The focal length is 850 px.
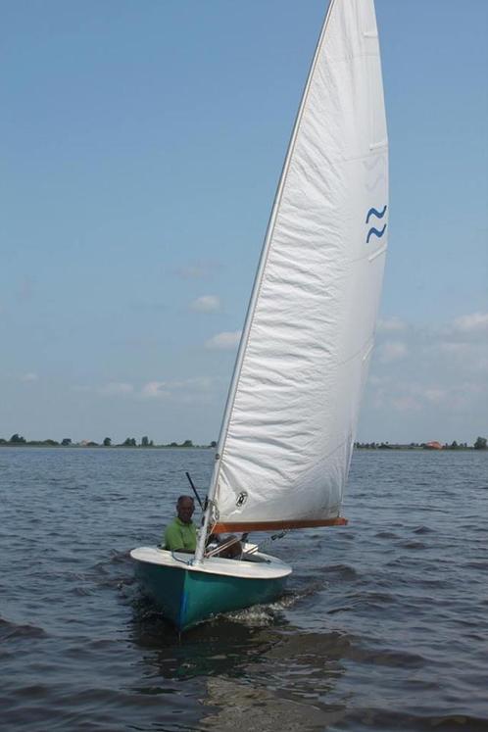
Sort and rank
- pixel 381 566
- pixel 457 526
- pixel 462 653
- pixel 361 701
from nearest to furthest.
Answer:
pixel 361 701
pixel 462 653
pixel 381 566
pixel 457 526

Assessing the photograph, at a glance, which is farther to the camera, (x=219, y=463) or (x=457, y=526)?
(x=457, y=526)

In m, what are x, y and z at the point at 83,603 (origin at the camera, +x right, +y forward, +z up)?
(-2.48, 13.09, -3.67)

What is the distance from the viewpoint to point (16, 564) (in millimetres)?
16297

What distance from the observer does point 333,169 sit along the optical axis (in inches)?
460

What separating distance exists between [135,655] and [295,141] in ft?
22.3

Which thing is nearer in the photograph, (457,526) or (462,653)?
(462,653)

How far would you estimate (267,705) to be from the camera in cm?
859

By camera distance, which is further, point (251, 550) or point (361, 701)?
point (251, 550)

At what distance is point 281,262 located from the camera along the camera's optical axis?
439 inches

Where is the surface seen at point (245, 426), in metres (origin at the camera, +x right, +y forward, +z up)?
(0.02, 10.87, -0.78)

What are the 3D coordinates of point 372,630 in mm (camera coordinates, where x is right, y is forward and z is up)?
(1769, 11609, -3632)

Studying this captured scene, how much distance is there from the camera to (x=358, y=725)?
8.16m

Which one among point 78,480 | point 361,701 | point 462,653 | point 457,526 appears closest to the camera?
point 361,701

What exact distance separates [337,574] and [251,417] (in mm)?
6187

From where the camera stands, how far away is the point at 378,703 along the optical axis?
8734 mm

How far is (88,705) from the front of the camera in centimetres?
852

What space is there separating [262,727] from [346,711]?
1004 mm

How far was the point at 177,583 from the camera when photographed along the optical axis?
10.3 metres

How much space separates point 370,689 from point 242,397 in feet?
12.4

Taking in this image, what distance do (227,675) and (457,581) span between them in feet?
23.0

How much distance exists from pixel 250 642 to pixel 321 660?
40.3 inches

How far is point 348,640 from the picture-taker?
36.3 feet
